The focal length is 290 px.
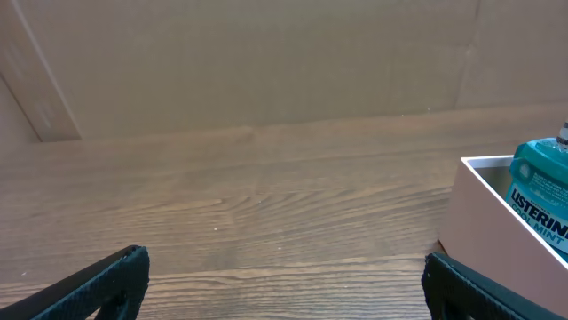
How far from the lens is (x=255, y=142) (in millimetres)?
543

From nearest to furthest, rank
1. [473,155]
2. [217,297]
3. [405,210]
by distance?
[217,297] → [405,210] → [473,155]

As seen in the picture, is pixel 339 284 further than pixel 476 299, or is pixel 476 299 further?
pixel 339 284

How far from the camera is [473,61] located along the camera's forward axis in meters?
0.562

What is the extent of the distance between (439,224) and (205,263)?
10.49 inches

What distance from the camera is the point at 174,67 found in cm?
54.3

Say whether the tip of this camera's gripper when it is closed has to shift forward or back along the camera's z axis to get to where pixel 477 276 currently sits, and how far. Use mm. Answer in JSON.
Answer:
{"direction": "back", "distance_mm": 21}

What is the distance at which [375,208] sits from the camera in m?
0.361

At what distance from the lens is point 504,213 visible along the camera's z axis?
0.668ft

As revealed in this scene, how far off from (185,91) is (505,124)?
0.615 metres

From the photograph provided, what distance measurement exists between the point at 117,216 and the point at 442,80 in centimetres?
62.4

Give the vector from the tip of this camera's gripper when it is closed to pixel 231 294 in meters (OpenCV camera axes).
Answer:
(-0.050, 0.093, 0.177)

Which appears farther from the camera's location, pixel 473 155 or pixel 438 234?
pixel 473 155

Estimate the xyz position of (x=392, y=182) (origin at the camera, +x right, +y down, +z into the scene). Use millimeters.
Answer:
(151, 31, 405)

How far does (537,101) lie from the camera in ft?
2.006

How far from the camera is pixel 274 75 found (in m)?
0.559

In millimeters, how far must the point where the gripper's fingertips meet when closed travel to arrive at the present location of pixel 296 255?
223

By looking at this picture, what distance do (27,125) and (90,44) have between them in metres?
0.253

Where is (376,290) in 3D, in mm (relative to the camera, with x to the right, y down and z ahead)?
(85, 120, 265)

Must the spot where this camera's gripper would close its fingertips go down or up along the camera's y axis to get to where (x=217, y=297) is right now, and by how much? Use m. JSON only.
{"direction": "down", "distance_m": 0.095}

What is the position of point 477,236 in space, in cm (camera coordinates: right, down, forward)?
(16.0, 6.3, 23.7)

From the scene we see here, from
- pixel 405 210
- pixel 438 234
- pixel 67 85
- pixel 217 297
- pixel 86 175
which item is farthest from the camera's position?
pixel 67 85

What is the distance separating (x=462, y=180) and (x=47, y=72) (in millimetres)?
696

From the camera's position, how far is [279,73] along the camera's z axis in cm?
55.8

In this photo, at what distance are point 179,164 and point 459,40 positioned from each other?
0.564 m

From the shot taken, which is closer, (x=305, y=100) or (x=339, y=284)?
(x=339, y=284)

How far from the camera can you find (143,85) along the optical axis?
0.559m
